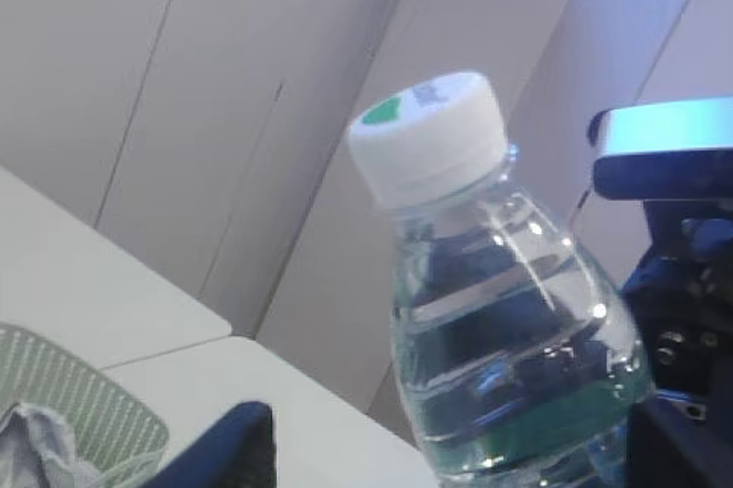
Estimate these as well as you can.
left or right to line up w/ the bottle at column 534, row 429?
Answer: right
